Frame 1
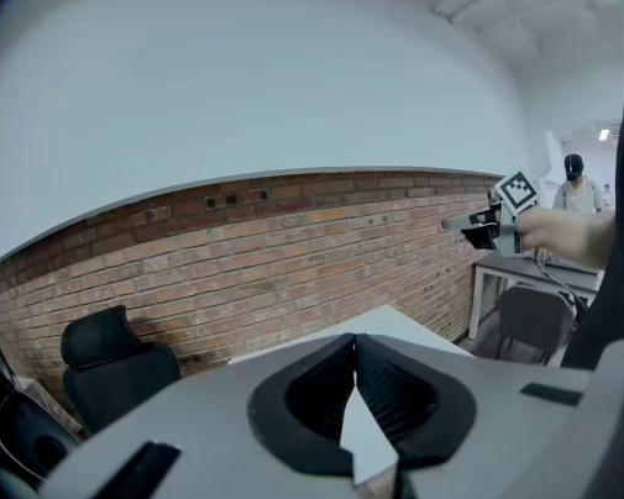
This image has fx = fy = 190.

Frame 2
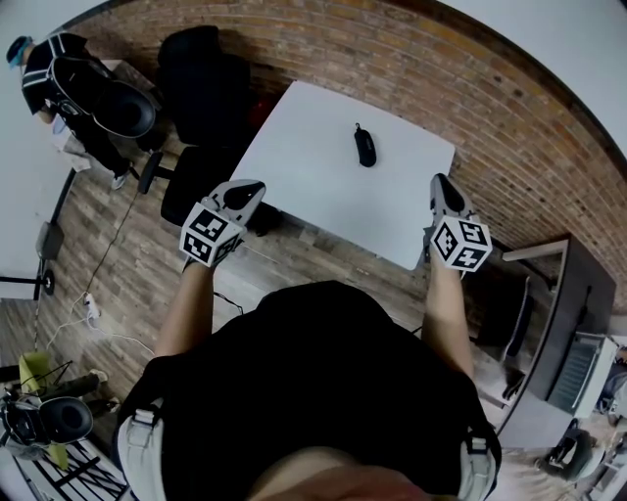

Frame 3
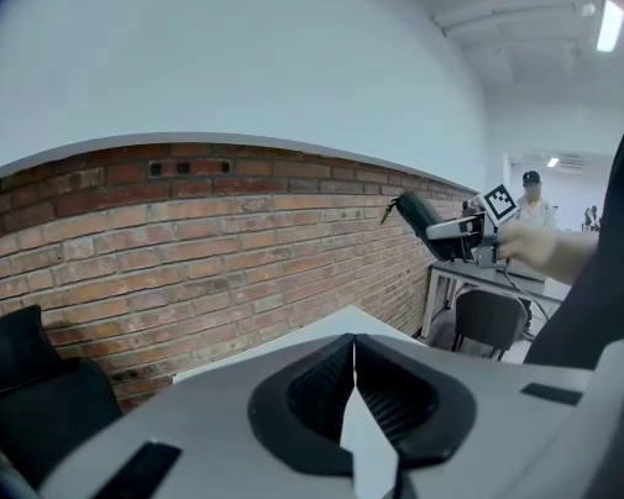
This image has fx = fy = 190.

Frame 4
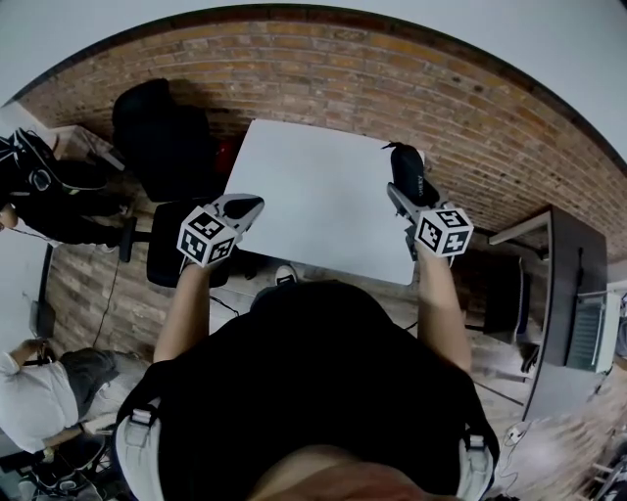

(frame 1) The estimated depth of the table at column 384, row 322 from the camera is 78.6 cm.
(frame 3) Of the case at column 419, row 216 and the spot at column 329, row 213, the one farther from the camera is the spot at column 329, row 213.
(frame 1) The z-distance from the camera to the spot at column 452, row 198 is 97.8 cm.
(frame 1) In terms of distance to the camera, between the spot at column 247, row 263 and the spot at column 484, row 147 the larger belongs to the spot at column 484, row 147.
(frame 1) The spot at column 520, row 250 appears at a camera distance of 21.5 cm.
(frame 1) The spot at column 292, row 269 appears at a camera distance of 77.2 cm.
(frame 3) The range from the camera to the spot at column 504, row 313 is 65.8 cm.
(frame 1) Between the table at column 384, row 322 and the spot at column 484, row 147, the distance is 136.6 cm.
